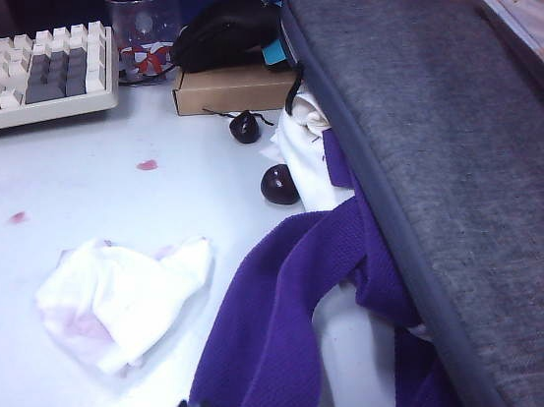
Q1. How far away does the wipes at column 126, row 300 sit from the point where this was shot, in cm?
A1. The depth is 27.8cm.

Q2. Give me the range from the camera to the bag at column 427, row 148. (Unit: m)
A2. Maybe 0.226m.

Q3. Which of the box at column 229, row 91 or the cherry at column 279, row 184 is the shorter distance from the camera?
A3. The cherry, I think.

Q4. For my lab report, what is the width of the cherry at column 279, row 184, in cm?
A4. Around 2.5cm, I'd say.

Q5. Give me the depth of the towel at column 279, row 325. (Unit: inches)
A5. I'd estimate 7.7in.

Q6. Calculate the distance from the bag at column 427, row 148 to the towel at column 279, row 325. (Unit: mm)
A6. 117mm

